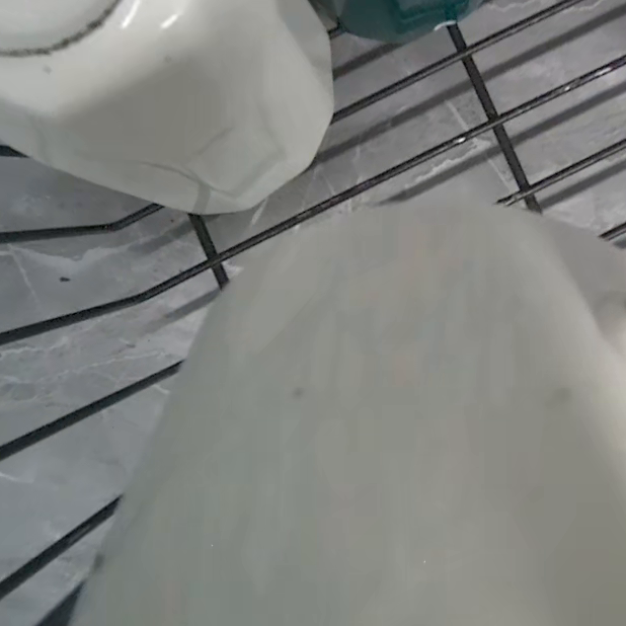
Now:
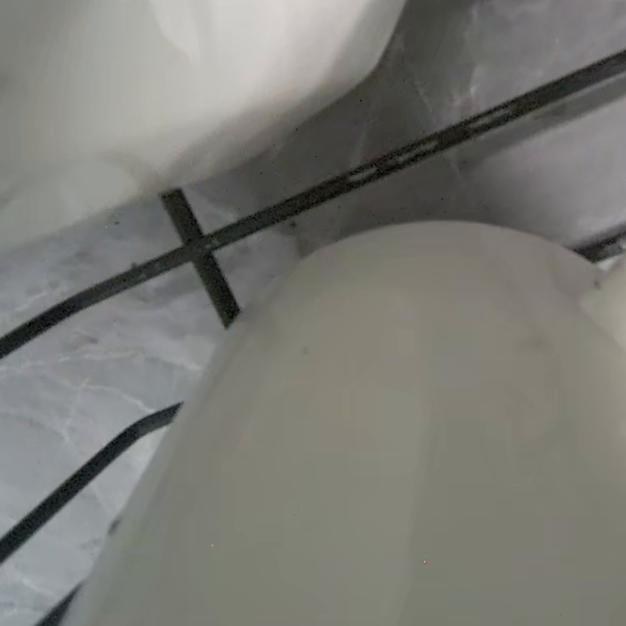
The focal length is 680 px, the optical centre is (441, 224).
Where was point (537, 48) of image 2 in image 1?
[388, 164]
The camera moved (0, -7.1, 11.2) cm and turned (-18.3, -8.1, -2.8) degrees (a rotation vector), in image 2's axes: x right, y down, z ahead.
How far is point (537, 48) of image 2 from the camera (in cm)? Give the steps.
Same point in image 1: (388, 164)
Lens distortion: small, but non-square pixels can throw off triangulation
Estimated depth ≈ 12.7 cm
